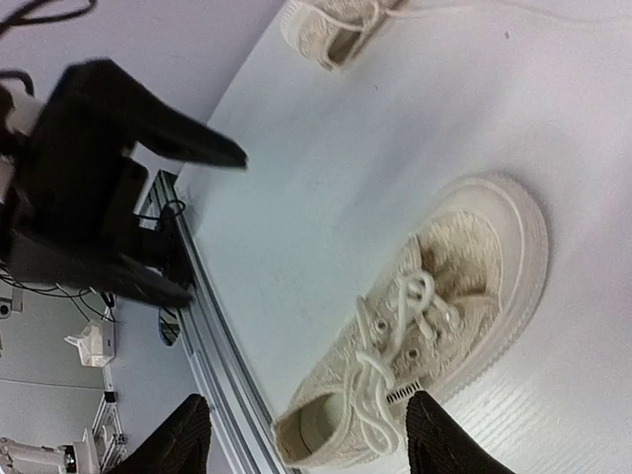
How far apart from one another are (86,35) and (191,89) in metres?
0.224

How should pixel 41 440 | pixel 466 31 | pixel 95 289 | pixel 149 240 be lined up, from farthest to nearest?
pixel 41 440, pixel 149 240, pixel 466 31, pixel 95 289

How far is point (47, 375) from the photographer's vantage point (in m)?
1.273

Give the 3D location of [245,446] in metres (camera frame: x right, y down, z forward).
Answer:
(-0.071, 0.235, 0.329)

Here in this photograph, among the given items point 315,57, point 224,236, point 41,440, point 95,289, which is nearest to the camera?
point 95,289

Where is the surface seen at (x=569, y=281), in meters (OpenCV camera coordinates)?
(0.167, 0.028, 0.173)

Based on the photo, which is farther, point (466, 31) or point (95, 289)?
point (466, 31)

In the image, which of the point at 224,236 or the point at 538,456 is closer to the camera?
the point at 538,456

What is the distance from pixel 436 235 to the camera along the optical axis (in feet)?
0.667

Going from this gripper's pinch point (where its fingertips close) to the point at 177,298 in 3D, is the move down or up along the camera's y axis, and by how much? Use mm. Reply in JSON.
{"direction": "up", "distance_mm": 30}

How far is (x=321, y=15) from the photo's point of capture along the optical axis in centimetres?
30.9

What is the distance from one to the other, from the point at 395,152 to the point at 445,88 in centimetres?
7.6

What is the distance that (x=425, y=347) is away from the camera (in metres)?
0.185

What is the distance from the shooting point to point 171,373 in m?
0.485

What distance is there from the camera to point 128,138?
0.155 meters

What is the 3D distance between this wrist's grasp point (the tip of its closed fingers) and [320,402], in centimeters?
16.8

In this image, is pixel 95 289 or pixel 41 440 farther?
pixel 41 440

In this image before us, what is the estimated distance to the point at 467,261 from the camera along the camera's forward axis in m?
0.194

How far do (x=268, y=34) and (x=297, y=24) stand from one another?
9.55 inches

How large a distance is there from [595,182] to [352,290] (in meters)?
0.215

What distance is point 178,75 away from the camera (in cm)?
53.6

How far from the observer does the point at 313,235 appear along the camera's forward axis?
343 mm

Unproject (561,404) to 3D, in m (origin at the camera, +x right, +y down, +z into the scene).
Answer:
(0.160, 0.106, 0.156)

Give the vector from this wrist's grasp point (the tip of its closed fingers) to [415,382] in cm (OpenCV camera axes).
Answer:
(6.0, 3.3, 8.6)

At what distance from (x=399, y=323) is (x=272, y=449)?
0.220m

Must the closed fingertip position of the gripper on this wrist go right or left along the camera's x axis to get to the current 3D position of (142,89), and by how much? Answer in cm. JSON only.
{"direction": "left", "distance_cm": 6.8}
